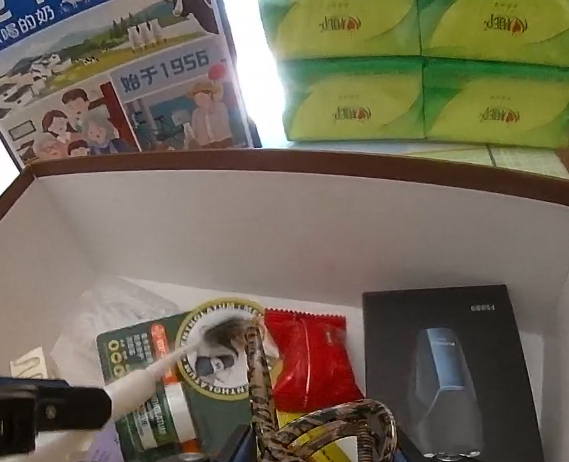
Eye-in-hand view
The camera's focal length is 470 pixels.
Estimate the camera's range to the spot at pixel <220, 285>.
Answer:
329 millimetres
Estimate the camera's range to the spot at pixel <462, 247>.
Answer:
231 millimetres
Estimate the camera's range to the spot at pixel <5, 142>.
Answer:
382 millimetres
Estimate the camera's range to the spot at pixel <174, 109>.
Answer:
412 millimetres
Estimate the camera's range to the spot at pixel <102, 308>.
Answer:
343 millimetres
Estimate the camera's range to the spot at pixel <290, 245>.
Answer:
275 millimetres
